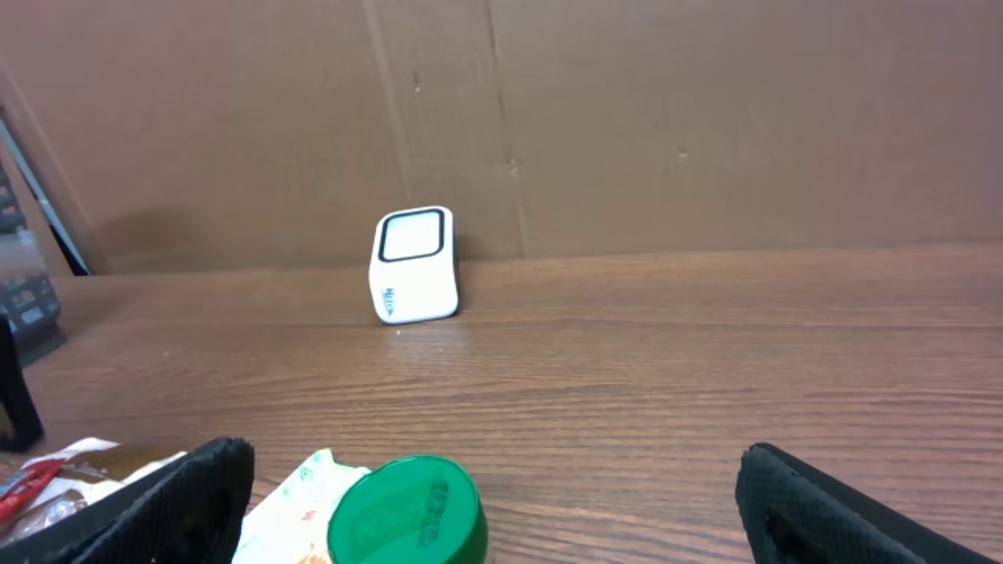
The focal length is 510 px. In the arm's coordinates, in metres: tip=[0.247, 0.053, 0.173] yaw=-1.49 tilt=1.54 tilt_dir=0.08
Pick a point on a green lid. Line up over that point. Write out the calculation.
Green lid: at (409, 514)
Spot straight below the gripper: below the image
Error right in the image ≈ -0.053 m
Error up in the image ≈ 0.079 m
Image right, in the arm's axes = (cos(yaw), sin(yaw)) = (cos(-1.49), sin(-1.49)) = (0.081, -0.997)
Image up, in the arm's axes = (-sin(yaw), cos(yaw)) = (0.997, 0.081)
Move = error right * image right + error up * image up = -0.053 * (0.081, -0.997) + 0.079 * (0.997, 0.081) = (0.074, 0.059) m
Target = tip + move = (0.247, 0.053) + (0.074, 0.059) = (0.321, 0.112) m
Distance to move = sqrt(0.074^2 + 0.059^2) = 0.095 m
Lined up already (within 0.02 m)? 0.095 >= 0.02, so no
